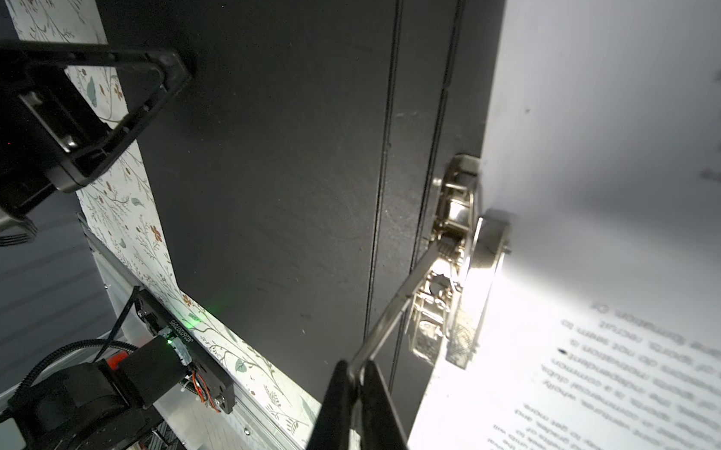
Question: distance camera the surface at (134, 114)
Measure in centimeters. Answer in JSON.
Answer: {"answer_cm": 15.6}

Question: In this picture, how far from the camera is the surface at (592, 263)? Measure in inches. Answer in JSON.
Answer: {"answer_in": 3.6}

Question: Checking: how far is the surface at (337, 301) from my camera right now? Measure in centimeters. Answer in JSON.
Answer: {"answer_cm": 17.1}

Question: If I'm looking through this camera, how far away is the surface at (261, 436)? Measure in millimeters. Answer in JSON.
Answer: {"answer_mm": 358}

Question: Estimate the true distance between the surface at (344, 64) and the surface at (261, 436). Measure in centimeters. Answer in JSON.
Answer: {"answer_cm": 40.1}

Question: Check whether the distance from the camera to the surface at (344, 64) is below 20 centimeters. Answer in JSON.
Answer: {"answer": true}

